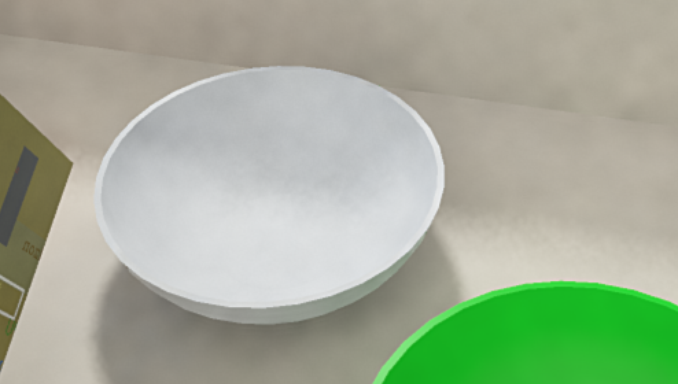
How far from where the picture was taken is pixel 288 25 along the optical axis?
1.925 feet

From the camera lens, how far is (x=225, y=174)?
53.8 centimetres

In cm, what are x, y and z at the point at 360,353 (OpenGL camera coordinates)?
(1.0, -7.2, -46.6)

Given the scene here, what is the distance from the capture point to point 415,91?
23.46 inches

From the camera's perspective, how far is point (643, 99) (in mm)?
558

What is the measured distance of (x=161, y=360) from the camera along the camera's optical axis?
47.0cm

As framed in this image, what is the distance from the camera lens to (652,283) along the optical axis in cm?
48.6

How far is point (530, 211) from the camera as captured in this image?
0.524 m

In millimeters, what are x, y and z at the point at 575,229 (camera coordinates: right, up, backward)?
(119, -19, -513)

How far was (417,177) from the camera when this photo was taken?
500 mm

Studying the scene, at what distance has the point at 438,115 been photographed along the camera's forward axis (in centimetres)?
58.0
